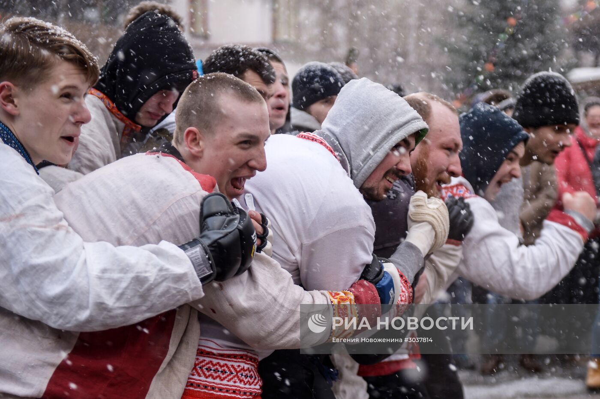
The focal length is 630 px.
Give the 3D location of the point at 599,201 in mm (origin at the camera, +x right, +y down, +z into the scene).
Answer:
(2335, 18, 4934)

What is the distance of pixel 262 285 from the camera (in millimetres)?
2016

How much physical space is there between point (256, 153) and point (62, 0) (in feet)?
41.1

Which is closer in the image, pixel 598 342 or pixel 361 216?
pixel 361 216

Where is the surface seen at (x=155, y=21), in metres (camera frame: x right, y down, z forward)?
(-0.80, -0.98, 3.49)

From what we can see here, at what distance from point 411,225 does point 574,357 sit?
12.9 feet

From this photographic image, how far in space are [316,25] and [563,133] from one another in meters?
21.1

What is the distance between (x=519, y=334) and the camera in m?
5.98

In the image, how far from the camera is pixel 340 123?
9.21 feet

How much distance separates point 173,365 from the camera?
2.00m

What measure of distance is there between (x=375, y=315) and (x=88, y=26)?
1212 cm

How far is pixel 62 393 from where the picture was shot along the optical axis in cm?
176

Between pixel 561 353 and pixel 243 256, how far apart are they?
5069mm

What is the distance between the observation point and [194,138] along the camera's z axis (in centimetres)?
229

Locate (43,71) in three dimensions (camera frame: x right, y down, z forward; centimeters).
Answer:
(-79, -40, 196)

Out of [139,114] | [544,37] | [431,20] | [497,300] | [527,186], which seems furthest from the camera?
[431,20]

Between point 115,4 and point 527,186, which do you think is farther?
point 115,4

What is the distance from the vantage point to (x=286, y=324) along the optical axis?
2.08 m

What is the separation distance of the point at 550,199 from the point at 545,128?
0.60m

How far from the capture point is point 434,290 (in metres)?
3.43

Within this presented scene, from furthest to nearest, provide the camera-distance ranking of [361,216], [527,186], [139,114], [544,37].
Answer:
[544,37] → [527,186] → [139,114] → [361,216]

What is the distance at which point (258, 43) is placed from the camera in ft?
75.2

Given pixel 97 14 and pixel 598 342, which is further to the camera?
pixel 97 14
